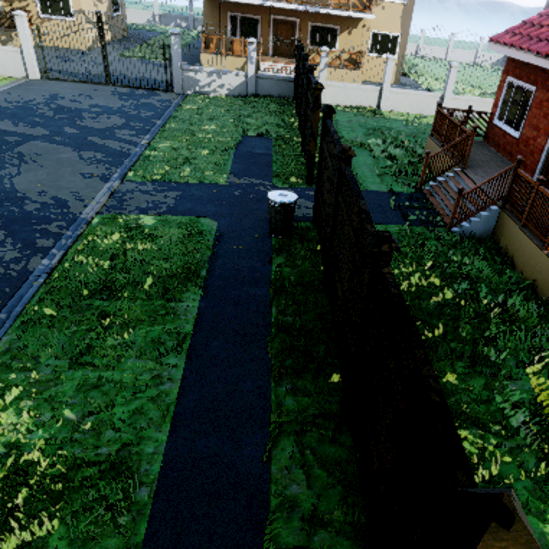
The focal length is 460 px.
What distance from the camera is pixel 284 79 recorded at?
23229 mm

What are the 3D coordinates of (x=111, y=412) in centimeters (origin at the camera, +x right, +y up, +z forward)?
(-204, -177, 591)

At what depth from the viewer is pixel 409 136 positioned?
1919 cm

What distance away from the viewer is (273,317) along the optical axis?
791cm

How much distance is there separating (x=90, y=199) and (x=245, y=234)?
4.19 metres

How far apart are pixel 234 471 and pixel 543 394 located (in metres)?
4.51

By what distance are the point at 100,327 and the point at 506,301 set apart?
7.31m

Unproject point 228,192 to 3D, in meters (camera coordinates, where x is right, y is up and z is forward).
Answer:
(-1.15, 2.10, 12.74)

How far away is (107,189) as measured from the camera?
1273 cm

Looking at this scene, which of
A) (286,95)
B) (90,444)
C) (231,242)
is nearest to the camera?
(90,444)

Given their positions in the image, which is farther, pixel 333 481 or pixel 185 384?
pixel 185 384

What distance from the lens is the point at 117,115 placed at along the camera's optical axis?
19.0 metres

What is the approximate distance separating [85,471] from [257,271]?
494cm

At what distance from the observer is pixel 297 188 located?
13.3m

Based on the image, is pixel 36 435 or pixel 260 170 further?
pixel 260 170

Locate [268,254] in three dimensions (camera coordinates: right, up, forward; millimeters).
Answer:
(-81, 381, 9870)

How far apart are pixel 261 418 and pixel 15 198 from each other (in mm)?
9032

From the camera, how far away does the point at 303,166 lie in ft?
49.1

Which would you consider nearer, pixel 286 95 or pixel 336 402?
pixel 336 402

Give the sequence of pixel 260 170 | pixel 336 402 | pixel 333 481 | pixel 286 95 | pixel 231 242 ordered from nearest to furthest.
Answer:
pixel 333 481
pixel 336 402
pixel 231 242
pixel 260 170
pixel 286 95

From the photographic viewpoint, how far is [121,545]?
4460mm

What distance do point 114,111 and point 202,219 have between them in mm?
10625

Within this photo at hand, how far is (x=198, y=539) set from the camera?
4491 mm
